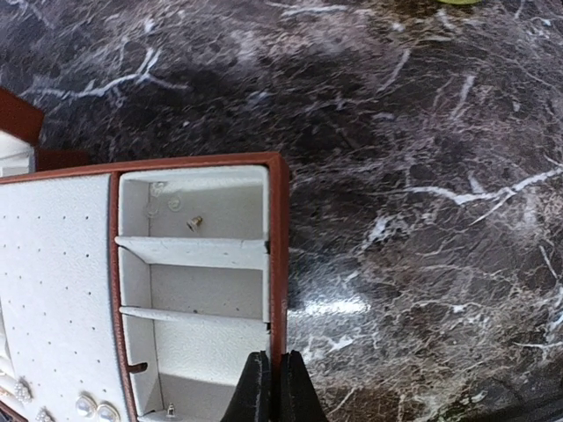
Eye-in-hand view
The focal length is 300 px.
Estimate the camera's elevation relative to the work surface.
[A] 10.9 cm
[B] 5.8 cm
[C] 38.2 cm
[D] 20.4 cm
D
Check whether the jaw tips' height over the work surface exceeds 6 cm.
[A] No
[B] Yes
B
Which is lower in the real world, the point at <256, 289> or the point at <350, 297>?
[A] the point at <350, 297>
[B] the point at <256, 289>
A
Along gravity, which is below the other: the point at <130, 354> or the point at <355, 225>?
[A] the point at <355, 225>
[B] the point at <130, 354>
A
